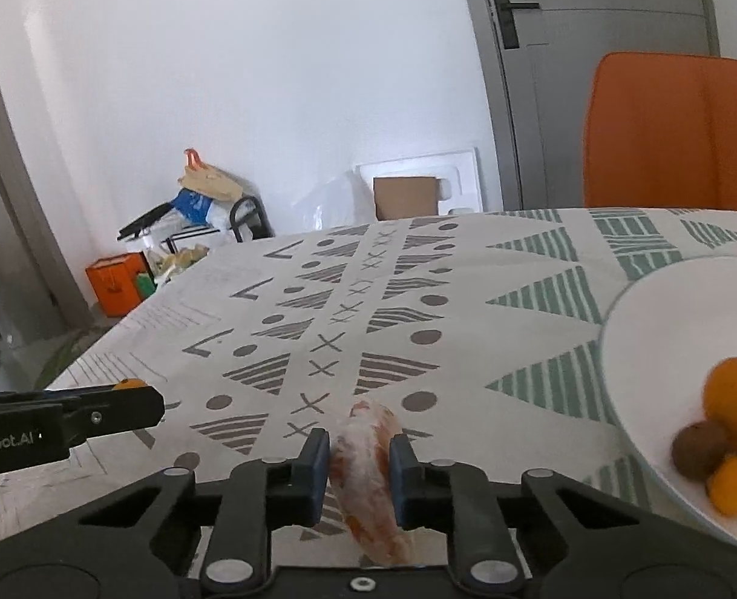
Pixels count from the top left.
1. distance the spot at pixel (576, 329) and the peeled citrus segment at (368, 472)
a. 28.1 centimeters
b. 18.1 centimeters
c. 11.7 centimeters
b
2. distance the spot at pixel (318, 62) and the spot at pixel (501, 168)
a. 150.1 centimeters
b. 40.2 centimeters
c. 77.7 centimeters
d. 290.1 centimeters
c
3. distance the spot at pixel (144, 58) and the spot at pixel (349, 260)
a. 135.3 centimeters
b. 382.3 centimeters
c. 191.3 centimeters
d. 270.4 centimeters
c
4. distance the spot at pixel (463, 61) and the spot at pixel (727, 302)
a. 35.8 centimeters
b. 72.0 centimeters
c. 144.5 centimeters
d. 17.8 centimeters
c
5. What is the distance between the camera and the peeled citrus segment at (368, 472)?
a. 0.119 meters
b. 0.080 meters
a
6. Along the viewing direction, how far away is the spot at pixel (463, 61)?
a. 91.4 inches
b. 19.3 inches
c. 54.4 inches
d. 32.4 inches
c
